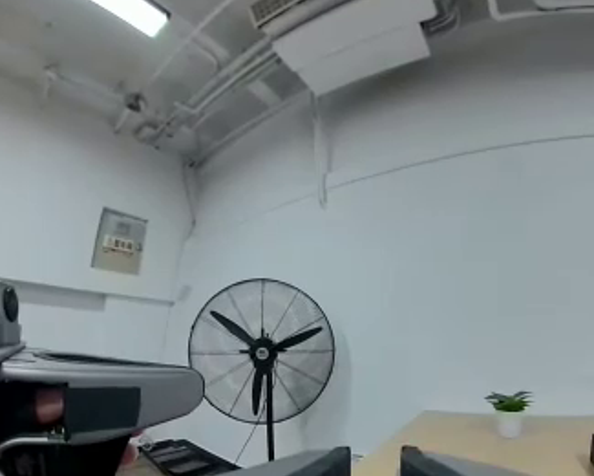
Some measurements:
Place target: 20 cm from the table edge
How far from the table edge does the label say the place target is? The label says 20 cm from the table edge.
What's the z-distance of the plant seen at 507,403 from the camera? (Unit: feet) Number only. 2.0
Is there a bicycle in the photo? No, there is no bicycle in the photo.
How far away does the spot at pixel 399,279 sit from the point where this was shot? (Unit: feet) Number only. 4.4
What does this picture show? It shows a white-walled room with exposed pipes on the ceiling, seen from a low tilted angle, with grey and black equipment in the foreground and some furnishings near the walls.
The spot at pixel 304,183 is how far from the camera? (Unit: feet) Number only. 6.8
